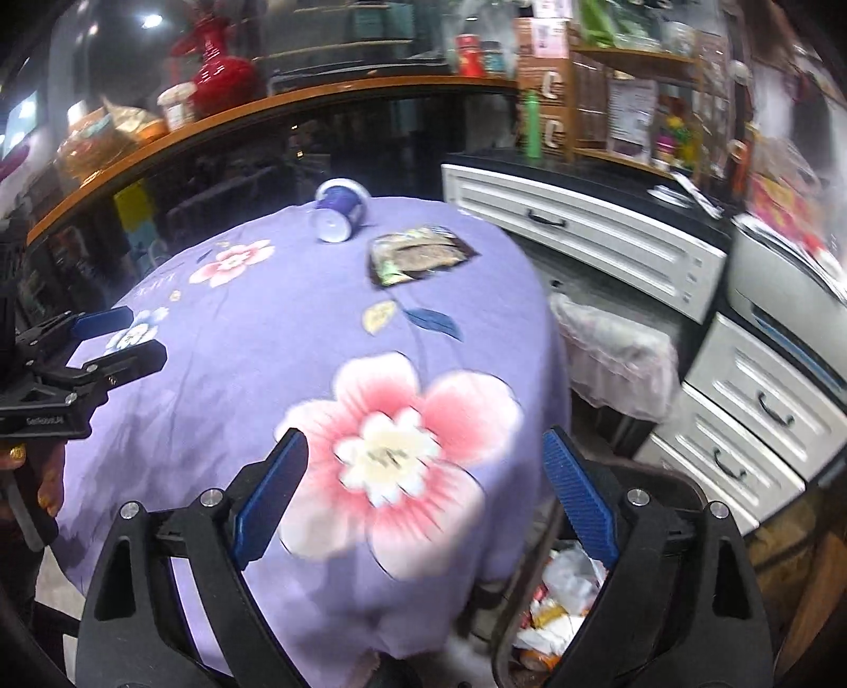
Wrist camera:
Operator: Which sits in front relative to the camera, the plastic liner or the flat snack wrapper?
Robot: flat snack wrapper
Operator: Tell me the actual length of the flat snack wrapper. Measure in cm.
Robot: 12
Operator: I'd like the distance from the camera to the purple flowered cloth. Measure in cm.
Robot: 25
